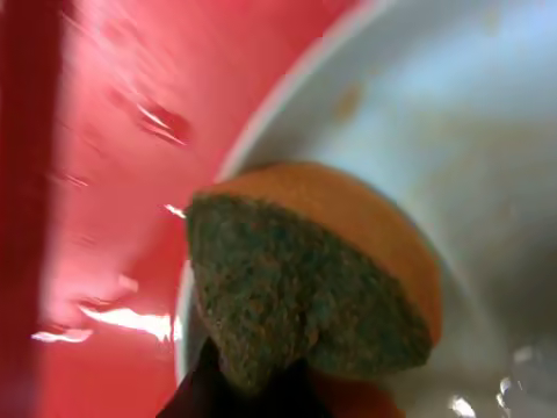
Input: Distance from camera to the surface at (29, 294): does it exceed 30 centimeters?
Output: no
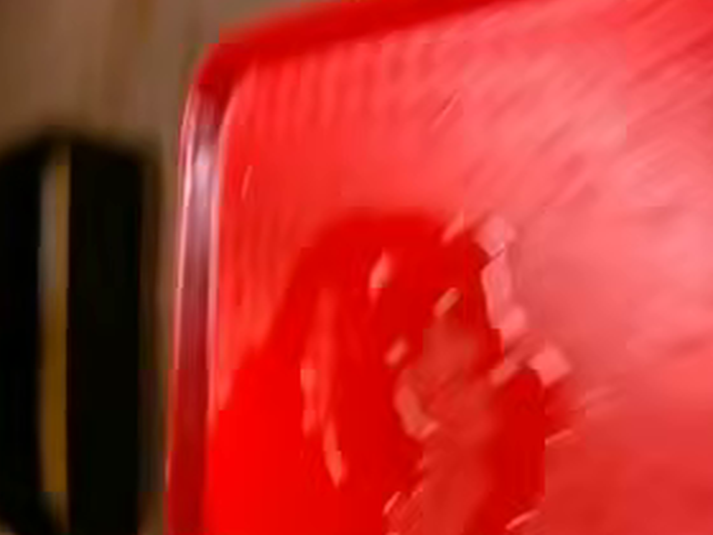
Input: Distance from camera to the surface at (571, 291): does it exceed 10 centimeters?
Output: yes
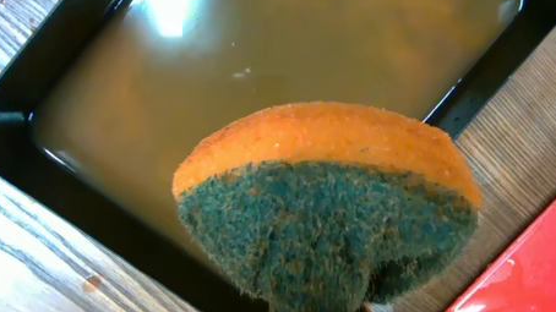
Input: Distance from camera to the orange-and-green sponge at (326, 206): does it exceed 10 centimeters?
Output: no
